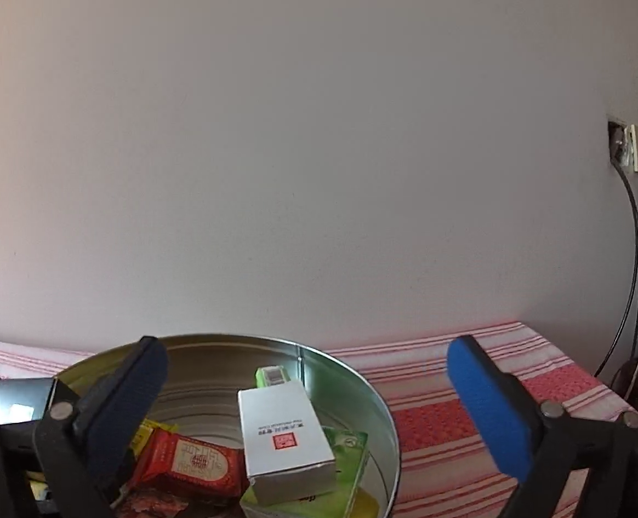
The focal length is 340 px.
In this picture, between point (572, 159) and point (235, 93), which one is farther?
point (572, 159)

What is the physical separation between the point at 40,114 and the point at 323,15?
1.197ft

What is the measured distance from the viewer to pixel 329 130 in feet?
1.077

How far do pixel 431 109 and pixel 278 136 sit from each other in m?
0.173

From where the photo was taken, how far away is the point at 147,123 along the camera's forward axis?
304 mm

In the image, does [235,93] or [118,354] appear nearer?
[118,354]

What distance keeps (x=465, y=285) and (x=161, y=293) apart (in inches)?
14.46

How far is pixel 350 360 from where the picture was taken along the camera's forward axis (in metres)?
0.360

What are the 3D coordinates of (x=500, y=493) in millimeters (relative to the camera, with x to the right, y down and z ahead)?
(123, 159, 159)

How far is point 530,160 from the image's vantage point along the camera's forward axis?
361 millimetres

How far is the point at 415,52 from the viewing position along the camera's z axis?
31.3cm

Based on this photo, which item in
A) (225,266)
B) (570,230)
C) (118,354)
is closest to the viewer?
(118,354)

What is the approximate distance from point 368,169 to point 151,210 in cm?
23.9

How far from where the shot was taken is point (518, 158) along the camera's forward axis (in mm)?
359

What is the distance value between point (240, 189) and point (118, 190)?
5.61 inches

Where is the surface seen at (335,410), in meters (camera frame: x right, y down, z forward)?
(0.013, 0.114, 0.233)

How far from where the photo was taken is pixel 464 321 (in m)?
0.408

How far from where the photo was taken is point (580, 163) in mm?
371

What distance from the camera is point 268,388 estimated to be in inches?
7.59

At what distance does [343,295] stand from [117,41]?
0.401m

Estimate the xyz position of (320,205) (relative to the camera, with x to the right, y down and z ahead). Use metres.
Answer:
(0.002, -0.056, 0.348)

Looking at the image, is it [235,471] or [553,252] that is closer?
[235,471]

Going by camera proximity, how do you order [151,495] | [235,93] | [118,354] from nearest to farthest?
[151,495] < [118,354] < [235,93]
